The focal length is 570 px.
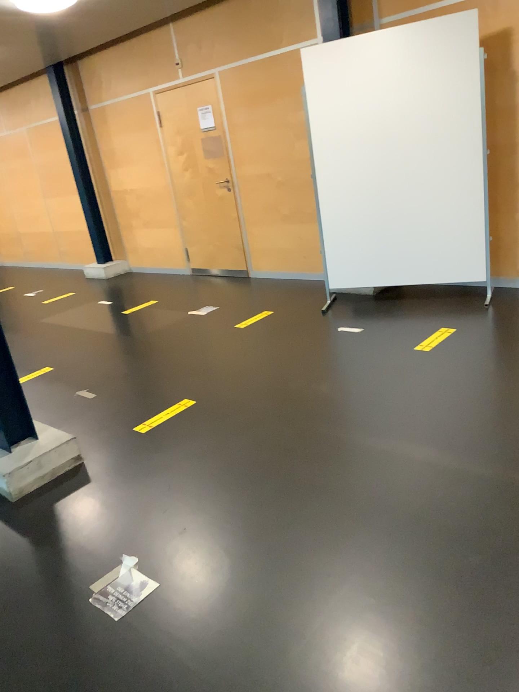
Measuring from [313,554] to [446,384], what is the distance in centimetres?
145

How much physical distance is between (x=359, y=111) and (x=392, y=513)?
306 centimetres

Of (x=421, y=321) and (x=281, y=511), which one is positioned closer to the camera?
(x=281, y=511)

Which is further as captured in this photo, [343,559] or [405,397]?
[405,397]

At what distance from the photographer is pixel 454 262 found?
14.1 ft

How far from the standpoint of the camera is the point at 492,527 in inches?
78.0

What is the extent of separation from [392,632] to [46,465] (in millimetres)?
1805

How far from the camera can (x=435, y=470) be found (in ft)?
7.73

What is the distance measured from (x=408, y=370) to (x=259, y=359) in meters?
1.02

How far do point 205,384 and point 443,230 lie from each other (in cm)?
211

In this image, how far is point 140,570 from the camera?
2.08 metres

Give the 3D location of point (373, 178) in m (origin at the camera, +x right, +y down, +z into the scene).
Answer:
(0.86, -1.20, 4.30)

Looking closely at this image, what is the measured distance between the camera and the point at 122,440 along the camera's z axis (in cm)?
309

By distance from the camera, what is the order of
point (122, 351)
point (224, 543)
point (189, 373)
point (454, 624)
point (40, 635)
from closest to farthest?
point (454, 624)
point (40, 635)
point (224, 543)
point (189, 373)
point (122, 351)

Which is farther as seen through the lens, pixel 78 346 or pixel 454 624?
pixel 78 346

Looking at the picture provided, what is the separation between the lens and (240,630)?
1759 millimetres

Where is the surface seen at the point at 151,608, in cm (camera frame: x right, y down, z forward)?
(-35, 89, 189)

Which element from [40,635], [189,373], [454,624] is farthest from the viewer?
[189,373]

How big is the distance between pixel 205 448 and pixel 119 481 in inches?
17.4

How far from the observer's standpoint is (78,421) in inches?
134

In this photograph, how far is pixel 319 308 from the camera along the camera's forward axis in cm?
480

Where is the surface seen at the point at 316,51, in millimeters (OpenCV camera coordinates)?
(414, -2051, 4098)

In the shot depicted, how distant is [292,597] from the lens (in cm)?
184
